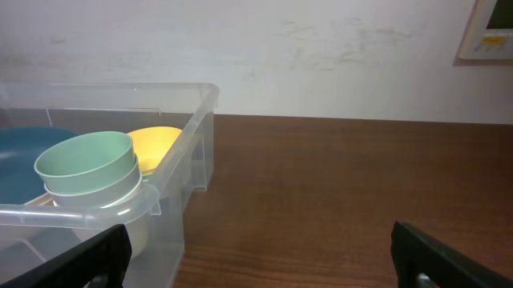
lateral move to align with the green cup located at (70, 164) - left: 172mm
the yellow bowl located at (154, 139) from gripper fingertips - 341mm
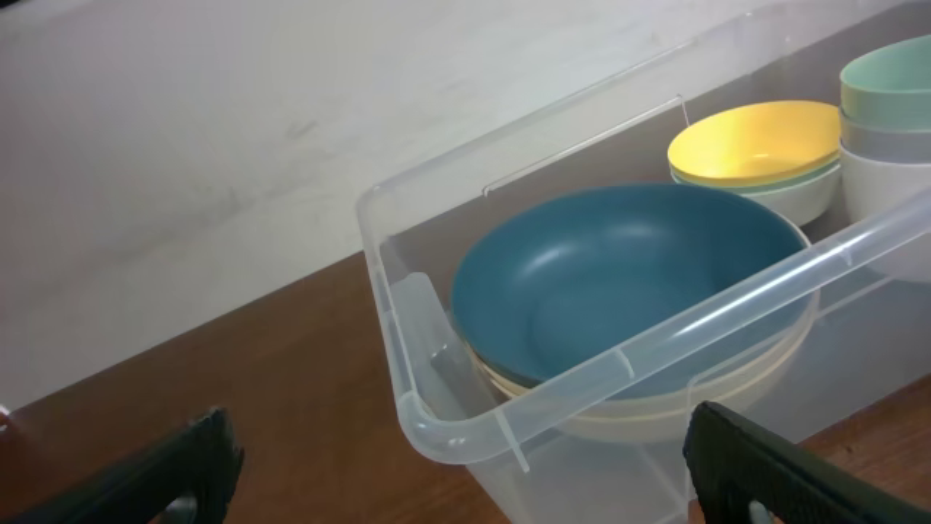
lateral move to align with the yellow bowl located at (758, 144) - right: 248mm
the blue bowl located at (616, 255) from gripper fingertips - 290mm
